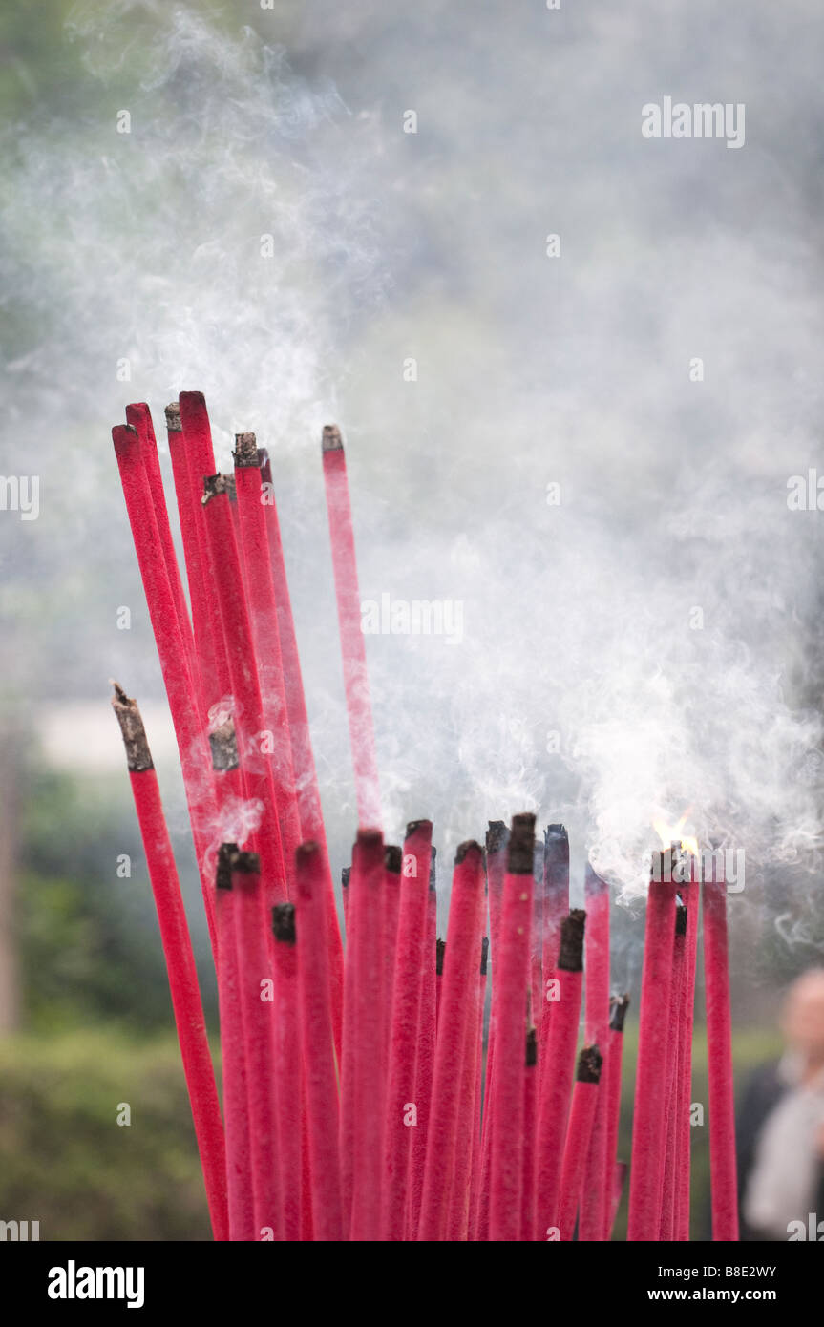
Operator: Figure out the length of the charred incense tip at pixel (132, 731). (Unit: mm) Roughly is fine.
Robot: 30 mm
Operator: Determine the physical width of the red incense stick at pixel (300, 741). (Unit: mm) Roughly is fine.
Robot: 7 mm
Operator: If I'm looking through this camera, how far away is the charred incense tip at pixel (132, 731)? (Unit: mm) Roughly is fine.
Robot: 474 mm
Operator: Distance, the red incense stick at pixel (300, 741) to the charred incense tip at pixel (132, 731)? (Unit: mm) Roughly is fine.
Robot: 74 mm
